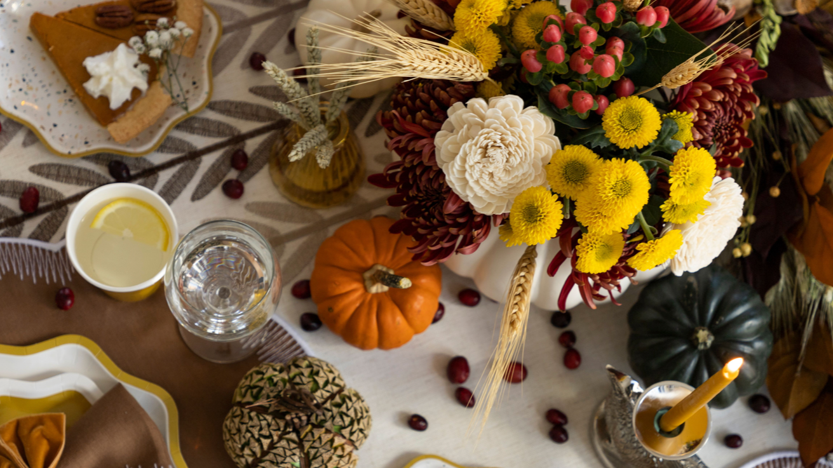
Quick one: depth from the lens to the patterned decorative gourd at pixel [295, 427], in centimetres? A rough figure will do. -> ~64cm
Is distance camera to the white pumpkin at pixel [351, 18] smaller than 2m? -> yes
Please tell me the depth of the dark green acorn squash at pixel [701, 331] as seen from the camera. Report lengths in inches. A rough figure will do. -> ~27in
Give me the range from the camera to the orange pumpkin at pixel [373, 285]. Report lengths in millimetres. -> ~686mm
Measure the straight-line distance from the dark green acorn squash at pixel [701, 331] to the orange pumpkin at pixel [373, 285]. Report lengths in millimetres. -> ~250mm
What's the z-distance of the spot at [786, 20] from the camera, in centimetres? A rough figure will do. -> ~69cm
